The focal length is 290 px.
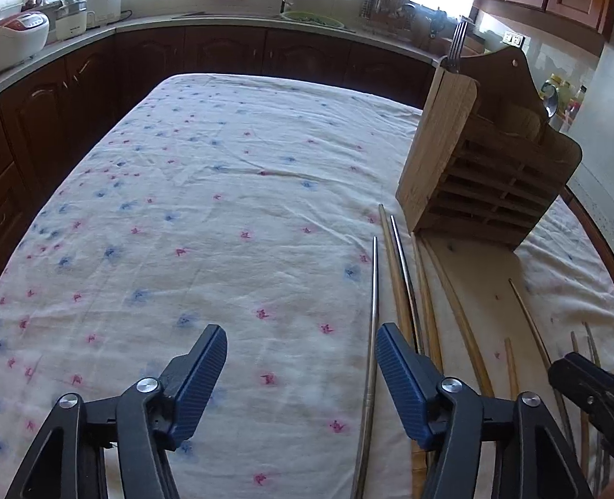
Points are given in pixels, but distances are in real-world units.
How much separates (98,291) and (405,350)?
0.571 ft

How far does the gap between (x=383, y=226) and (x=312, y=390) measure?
0.14 metres

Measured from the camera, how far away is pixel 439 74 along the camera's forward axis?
0.604 ft

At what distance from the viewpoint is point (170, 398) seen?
0.07 m

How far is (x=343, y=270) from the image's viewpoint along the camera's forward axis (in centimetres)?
19.6

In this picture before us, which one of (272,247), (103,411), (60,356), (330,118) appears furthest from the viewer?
(330,118)

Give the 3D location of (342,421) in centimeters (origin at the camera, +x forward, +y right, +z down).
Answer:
(13.1, 1.9, 8.8)

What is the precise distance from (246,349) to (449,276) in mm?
163

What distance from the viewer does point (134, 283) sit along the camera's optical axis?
0.16 m

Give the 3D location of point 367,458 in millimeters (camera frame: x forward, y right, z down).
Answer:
(118, 32, 106)

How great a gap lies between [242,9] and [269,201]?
1617 mm

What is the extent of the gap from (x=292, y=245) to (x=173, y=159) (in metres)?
0.15

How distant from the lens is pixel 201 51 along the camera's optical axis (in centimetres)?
96.5

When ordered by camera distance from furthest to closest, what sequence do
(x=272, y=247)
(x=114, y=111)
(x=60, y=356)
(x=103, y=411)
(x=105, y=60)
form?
(x=114, y=111)
(x=105, y=60)
(x=272, y=247)
(x=60, y=356)
(x=103, y=411)

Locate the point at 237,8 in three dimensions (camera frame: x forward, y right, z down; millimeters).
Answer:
(1167, -367, -1320)

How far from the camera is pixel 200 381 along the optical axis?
0.08 meters

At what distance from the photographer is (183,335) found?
14.5 cm

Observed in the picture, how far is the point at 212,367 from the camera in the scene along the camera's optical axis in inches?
3.78

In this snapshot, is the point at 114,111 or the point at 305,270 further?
the point at 114,111

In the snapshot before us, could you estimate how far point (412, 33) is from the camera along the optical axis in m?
1.19

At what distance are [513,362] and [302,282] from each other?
17.2cm

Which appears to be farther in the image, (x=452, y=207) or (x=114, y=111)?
(x=114, y=111)

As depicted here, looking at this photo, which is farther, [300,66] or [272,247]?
[300,66]
